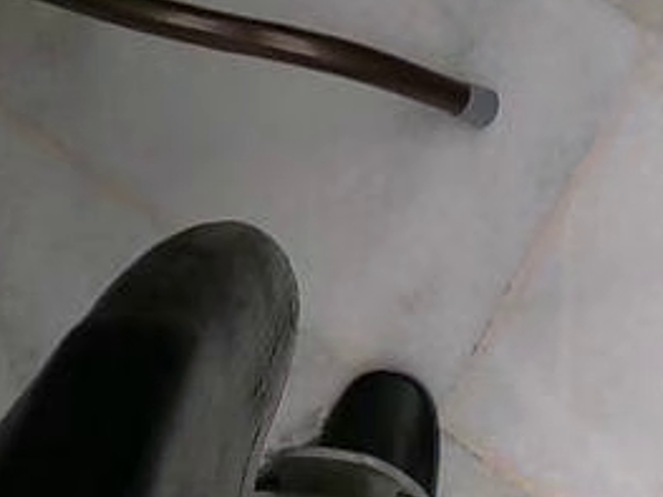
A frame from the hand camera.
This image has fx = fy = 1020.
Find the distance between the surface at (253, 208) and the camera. roughly 66.8 cm
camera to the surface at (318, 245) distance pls roughly 65.9 cm
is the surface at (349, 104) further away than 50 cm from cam yes
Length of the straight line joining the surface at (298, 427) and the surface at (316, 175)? roughly 15.9 cm
